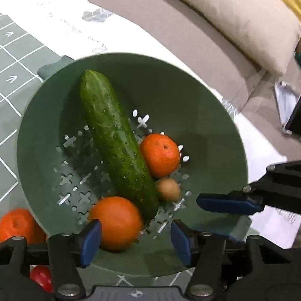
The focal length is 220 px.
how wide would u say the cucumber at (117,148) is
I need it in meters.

0.035 m

